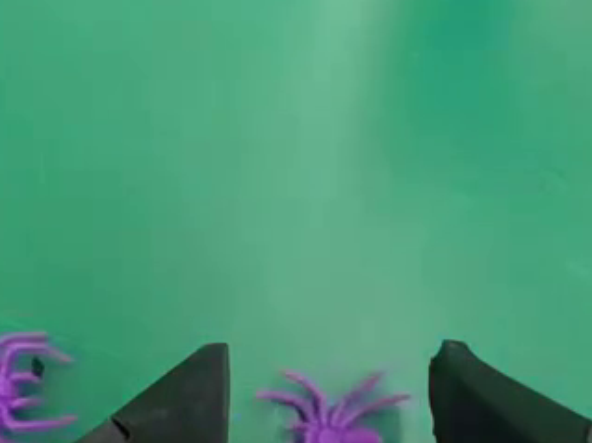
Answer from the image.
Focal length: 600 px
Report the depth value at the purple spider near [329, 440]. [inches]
approx. 4.8 in
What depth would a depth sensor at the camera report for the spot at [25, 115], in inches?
approx. 5.9 in
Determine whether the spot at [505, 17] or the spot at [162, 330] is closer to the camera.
the spot at [162, 330]
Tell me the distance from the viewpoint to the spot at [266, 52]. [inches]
approx. 6.8 in
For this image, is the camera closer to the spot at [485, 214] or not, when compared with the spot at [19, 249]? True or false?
false
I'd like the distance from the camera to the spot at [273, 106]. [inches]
approx. 6.4 in
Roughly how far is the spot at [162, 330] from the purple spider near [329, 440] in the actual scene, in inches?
approx. 1.7 in
